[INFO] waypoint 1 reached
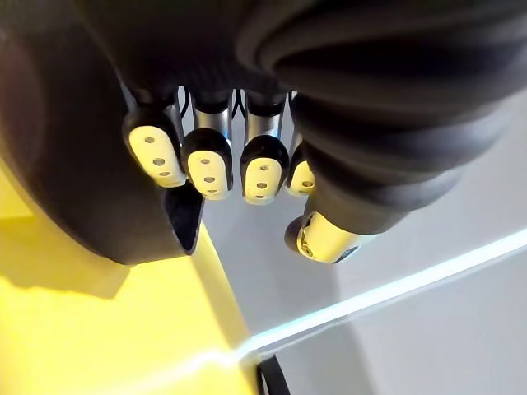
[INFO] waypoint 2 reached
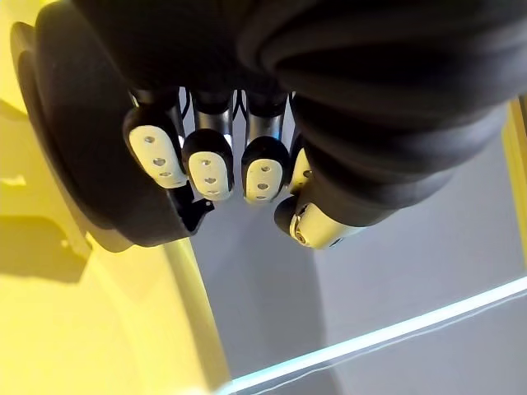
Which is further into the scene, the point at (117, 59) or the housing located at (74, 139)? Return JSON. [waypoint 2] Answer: {"result": "housing located at (74, 139)"}
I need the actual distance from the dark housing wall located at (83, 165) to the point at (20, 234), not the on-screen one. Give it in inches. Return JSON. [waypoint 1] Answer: {"result_in": 1.8}
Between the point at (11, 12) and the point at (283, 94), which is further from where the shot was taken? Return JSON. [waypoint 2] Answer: {"result": "point at (11, 12)"}
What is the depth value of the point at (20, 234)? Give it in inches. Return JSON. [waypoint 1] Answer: {"result_in": 4.6}
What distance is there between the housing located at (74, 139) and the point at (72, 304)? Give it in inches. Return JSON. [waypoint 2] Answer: {"result_in": 2.6}
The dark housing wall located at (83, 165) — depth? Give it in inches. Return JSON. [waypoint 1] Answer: {"result_in": 4.7}
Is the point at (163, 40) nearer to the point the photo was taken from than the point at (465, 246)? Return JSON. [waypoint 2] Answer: {"result": true}
